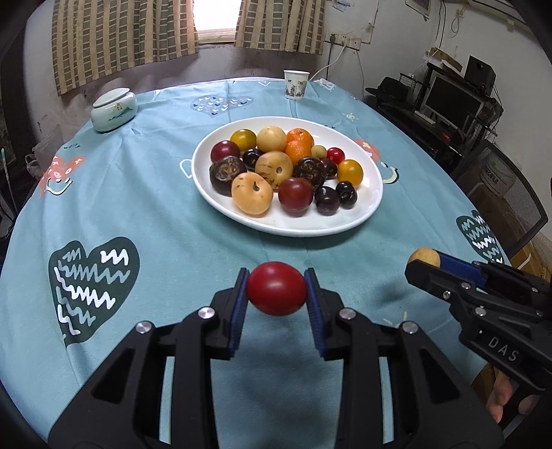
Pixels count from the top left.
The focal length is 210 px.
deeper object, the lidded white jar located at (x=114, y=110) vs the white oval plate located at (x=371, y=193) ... the lidded white jar
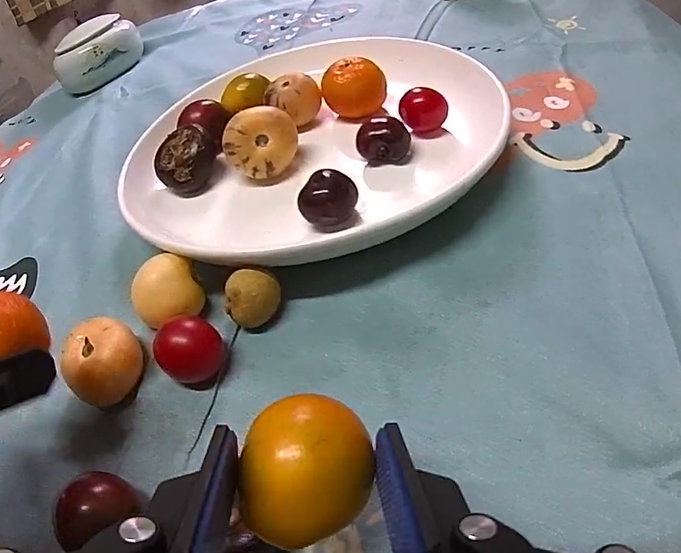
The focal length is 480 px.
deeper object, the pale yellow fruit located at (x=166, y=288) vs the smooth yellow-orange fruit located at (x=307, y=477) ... the pale yellow fruit
